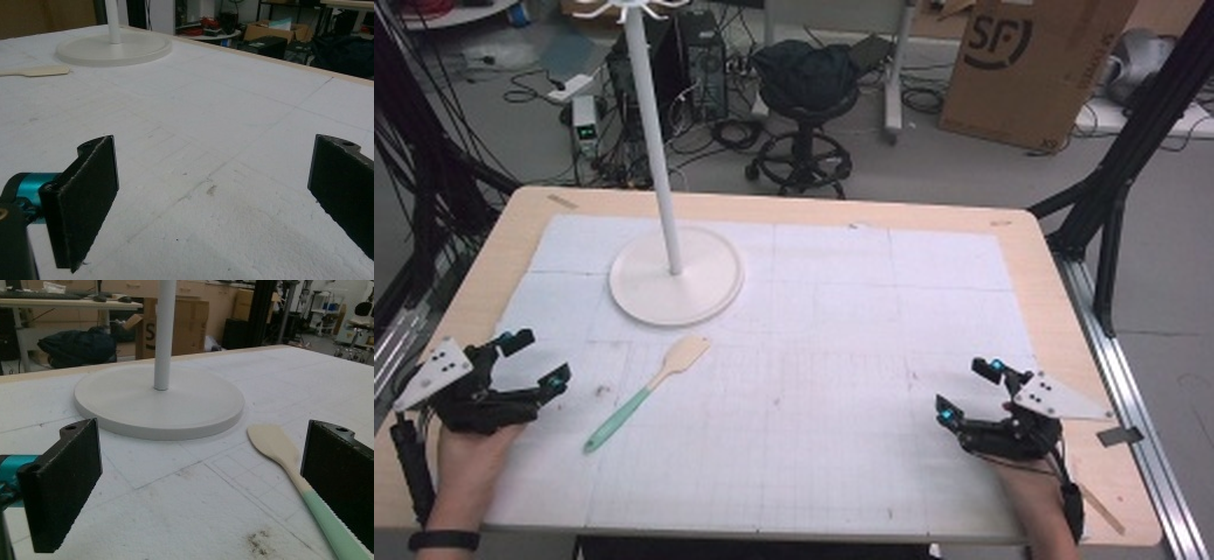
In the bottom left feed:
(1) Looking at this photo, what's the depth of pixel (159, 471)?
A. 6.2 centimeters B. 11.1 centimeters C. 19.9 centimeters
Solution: C.
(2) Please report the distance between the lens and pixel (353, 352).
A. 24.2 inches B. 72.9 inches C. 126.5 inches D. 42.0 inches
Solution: C.
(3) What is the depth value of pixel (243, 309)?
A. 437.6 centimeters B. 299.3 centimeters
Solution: B.
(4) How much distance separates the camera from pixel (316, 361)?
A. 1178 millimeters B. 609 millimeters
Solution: B.
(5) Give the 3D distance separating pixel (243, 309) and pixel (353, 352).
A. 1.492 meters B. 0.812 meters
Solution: A.
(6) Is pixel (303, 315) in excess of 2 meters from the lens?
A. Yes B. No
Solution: A.
